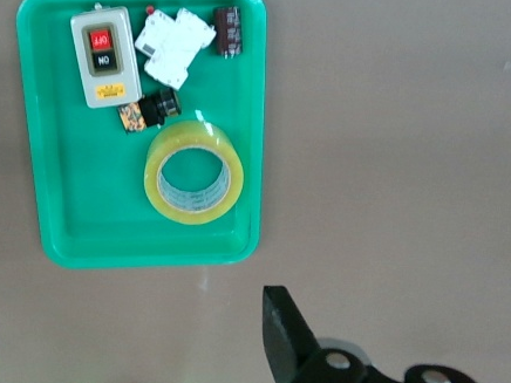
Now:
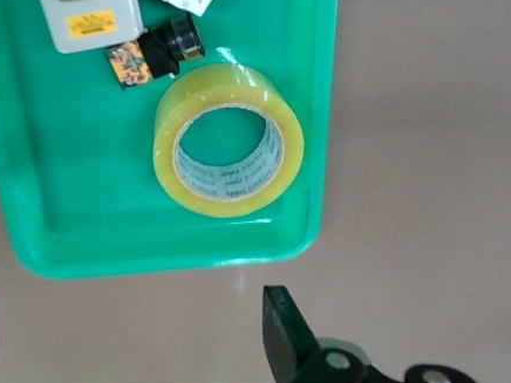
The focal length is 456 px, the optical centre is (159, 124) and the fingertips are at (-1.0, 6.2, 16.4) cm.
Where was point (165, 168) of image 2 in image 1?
[151, 187]
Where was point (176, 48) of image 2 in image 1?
[162, 108]
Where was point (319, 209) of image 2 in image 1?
[257, 225]
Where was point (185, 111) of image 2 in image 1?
[166, 149]
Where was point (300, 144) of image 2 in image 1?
[241, 174]
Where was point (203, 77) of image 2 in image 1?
[178, 128]
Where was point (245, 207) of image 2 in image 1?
[204, 218]
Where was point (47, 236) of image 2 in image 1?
[65, 236]
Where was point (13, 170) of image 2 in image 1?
[48, 186]
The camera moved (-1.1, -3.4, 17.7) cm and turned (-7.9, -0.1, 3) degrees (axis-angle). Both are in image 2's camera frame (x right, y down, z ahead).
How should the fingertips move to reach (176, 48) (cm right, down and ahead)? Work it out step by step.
Match in image 1: (162, 108)
Lens distortion: small
With the camera's turn undone = (162, 108) rotated by (7.9, 0.1, -3) degrees = (160, 44)
Parallax in x = 160 - 176 = -16 px
Pixels from centre = 160 - 159 = 1 px
Depth = (focal length * move right - pixels from centre * move ahead) / parallax = (456 * (-1.1) - 1 * 17.7) / (-16) = (-501.6 - 17.7) / (-16) = -519.3 / (-16) = 32.5 cm
Right of the camera = (x - centre x) * depth / focal length = (176 - 159) * 32.5 / 456 = 1.2 cm
Down from the camera = (y - centre y) * depth / focal length = (48 - 124) * 32.5 / 456 = -5.4 cm
Offset = (right, down, depth) - fingertips = (1.2, -5.4, 32.5) - (-1.0, 6.2, 16.4) = (2.2, -11.6, 16.1) cm
Between the fingers? no
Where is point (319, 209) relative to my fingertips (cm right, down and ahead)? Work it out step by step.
Match in image 1: (257, 225)
Lens distortion: small
With the camera's turn undone = (257, 225) rotated by (7.9, 0.1, -3) degrees = (259, 156)
Parallax in x = 259 - 319 = -60 px
Pixels from centre = 259 - 159 = 100 px
Depth = (focal length * move right - pixels from centre * move ahead) / parallax = (456 * (-1.1) - 100 * 17.7) / (-60) = (-501.6 - 1770) / (-60) = -2271.6 / (-60) = 37.9 cm
Right of the camera = (x - centre x) * depth / focal length = (319 - 159) * 37.9 / 456 = 13.3 cm
Down from the camera = (y - centre y) * depth / focal length = (209 - 124) * 37.9 / 456 = 7.1 cm
Offset = (right, down, depth) - fingertips = (13.3, 7.1, 37.9) - (-1.0, 6.2, 16.4) = (14.3, 0.9, 21.5) cm
Between the fingers? no
